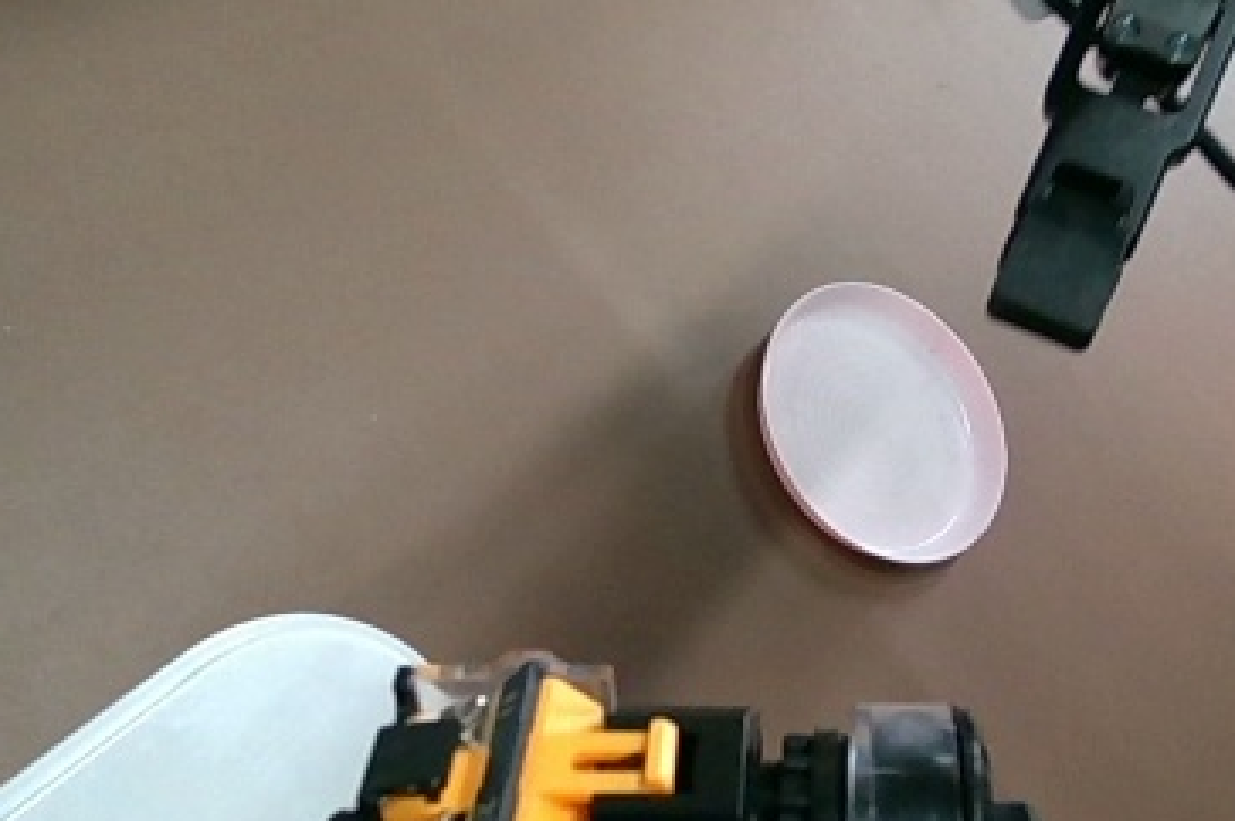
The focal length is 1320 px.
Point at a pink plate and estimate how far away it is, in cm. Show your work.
Position in the image: (873, 402)
Opposite edges: (780, 323), (984, 527)
Span in pixels = √((984 − 780)² + (527 − 323)²) = 288 px
True span ≈ 18.4 cm
Depth = focal length × true span / span in pixels = 1320 × 18.4 / 288 = 84.3 cm
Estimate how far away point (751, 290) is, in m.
0.831
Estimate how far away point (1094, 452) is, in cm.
94.3
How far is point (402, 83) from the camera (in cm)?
75.1
